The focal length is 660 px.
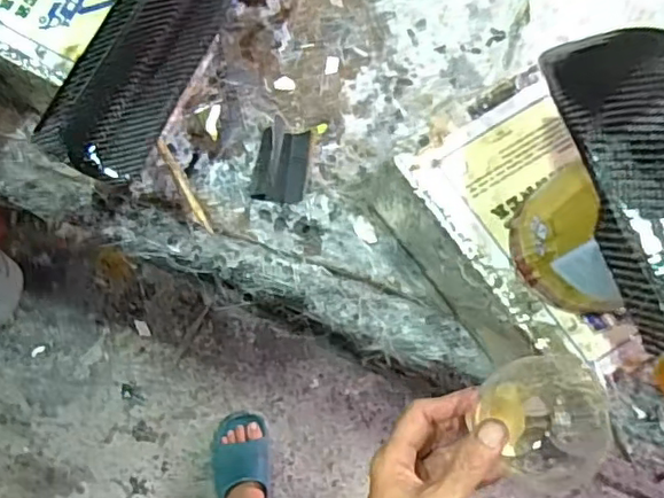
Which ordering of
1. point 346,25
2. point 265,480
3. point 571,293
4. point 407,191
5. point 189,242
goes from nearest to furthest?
point 571,293 < point 407,191 < point 189,242 < point 346,25 < point 265,480

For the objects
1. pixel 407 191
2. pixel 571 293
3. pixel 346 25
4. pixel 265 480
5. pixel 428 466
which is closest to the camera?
pixel 428 466

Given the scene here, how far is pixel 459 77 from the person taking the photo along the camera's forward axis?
2.263 ft

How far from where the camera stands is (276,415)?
1.28m

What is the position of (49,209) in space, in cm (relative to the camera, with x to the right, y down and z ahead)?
(-27.9, -4.0, 62.4)

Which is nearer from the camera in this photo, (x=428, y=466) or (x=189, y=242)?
(x=428, y=466)

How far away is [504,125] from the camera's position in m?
0.56

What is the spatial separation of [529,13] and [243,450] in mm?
879

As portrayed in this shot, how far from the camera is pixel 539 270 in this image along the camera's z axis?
1.637 feet

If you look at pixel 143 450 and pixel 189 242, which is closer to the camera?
pixel 189 242

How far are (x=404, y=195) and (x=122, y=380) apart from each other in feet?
2.95

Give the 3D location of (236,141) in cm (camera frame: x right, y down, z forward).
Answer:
(-9.5, -10.4, 65.0)

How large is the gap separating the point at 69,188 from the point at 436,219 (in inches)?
13.76

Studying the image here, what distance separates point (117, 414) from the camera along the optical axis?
1.24m

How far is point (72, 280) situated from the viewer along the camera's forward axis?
128.7cm

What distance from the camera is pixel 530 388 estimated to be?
449mm

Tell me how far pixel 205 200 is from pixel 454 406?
317 millimetres

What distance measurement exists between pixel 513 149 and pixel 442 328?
17.2 centimetres

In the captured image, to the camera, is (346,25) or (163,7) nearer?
(163,7)

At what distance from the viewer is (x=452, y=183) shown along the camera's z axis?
53.8cm

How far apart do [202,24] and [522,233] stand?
310mm

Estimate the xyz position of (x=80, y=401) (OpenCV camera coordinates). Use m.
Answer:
(-0.498, 0.302, 1.234)

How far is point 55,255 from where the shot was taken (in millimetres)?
1285
